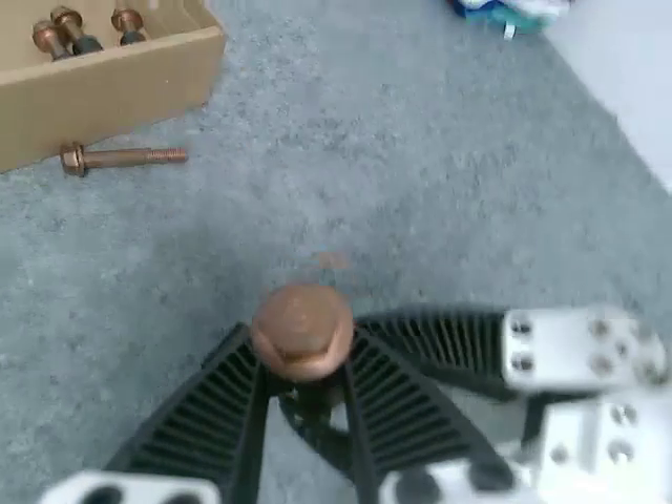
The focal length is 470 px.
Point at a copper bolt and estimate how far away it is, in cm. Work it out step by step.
Position in the image: (301, 332)
Opposite edges: (300, 381), (304, 284)
Size in pixels = sqrt((304 - 300)**2 + (381 - 284)**2) = 97 px
Real size ~ 2.2 cm
Distance = focal length * real size / size in pixels = 470 * 2.2 / 97 = 10.7 cm
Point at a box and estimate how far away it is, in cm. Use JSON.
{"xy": [104, 88], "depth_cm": 26.6}
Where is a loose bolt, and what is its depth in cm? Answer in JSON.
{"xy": [120, 159], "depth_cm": 29.3}
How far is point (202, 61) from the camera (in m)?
0.301
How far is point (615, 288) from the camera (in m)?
0.447
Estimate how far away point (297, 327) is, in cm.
10.7
